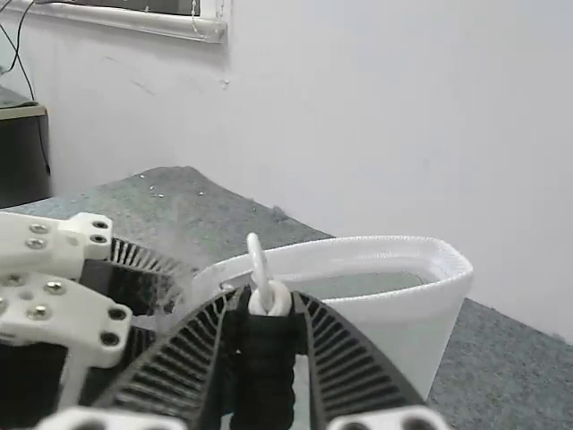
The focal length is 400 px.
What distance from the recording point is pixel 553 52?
396 millimetres

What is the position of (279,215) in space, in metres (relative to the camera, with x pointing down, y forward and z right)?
(0.000, 0.666, -0.025)

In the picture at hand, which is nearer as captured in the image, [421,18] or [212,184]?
[421,18]

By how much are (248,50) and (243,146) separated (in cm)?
14.9

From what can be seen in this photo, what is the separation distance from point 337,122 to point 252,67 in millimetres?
162

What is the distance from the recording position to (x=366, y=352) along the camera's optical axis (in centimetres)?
9.2

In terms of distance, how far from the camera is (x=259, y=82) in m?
0.61

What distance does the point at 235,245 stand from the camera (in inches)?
23.09

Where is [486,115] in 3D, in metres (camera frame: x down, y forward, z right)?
(-0.112, 0.452, 0.214)

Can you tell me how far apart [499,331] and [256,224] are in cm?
36.3

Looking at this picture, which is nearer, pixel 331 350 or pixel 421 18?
pixel 331 350

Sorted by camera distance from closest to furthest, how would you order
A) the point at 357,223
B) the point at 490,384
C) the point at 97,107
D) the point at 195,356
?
the point at 195,356 < the point at 490,384 < the point at 357,223 < the point at 97,107

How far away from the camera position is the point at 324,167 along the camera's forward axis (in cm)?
59.7

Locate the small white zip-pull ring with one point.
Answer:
(258, 270)

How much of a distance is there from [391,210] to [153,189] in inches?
16.21

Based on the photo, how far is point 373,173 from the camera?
1.823 ft

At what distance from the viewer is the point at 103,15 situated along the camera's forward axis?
0.72 meters

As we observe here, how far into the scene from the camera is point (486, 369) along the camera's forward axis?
42.4 centimetres
